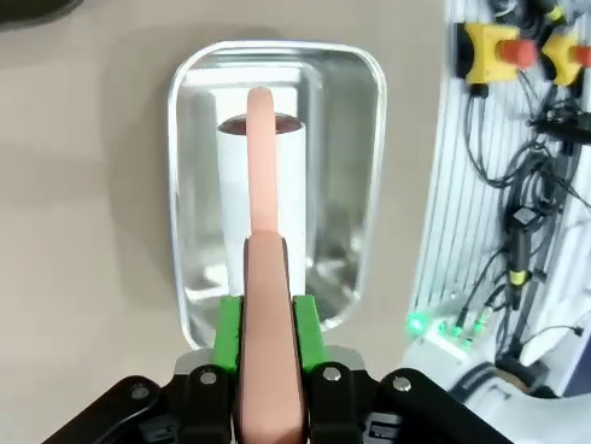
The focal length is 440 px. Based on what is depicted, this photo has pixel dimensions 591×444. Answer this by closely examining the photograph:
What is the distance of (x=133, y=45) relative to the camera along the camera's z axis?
0.730 ft

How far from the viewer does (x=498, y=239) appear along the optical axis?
2.446 ft

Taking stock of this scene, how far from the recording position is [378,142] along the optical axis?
26.0 cm

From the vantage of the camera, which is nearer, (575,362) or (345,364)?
(345,364)

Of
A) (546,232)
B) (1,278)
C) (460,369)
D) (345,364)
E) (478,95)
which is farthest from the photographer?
(546,232)

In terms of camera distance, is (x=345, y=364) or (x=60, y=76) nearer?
(x=345, y=364)

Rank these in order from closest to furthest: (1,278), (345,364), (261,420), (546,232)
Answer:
(261,420) → (345,364) → (1,278) → (546,232)

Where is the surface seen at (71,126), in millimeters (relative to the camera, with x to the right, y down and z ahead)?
(-126, -54, 222)

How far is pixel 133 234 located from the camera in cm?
26.5

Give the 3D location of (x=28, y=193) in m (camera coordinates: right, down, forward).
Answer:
(-0.155, -0.016, 0.222)

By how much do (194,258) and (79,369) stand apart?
0.398 feet

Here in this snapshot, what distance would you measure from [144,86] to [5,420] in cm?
27.1

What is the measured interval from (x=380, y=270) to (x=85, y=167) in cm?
26.5

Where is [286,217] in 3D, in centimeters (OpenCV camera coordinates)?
(-0.4, -0.2, 20.5)

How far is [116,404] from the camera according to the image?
0.092 meters

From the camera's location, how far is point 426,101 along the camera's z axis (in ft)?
1.139

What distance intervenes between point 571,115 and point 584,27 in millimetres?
189

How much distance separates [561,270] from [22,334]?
98.0 centimetres

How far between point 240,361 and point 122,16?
0.199m

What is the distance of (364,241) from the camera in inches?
11.23

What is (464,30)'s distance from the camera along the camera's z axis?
0.513 meters

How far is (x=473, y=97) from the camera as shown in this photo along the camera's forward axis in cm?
57.7
